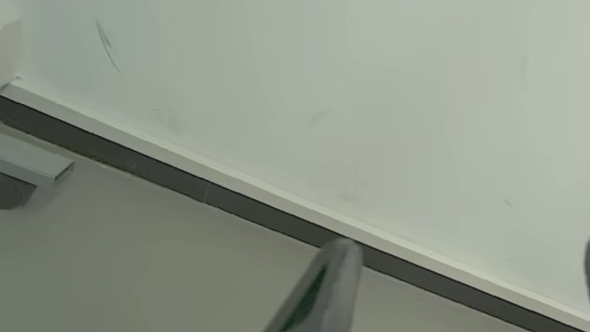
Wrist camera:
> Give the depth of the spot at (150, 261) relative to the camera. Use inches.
Around 29.5 inches.
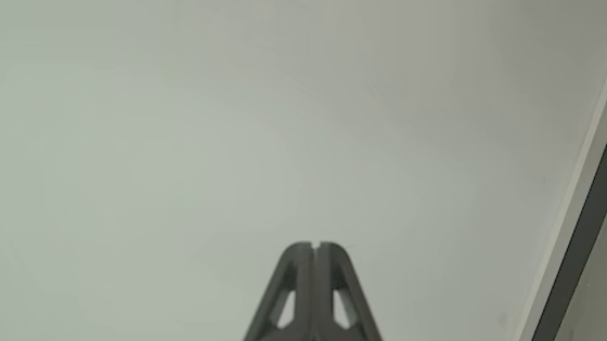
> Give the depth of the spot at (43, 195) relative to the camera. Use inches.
Around 27.5 inches.
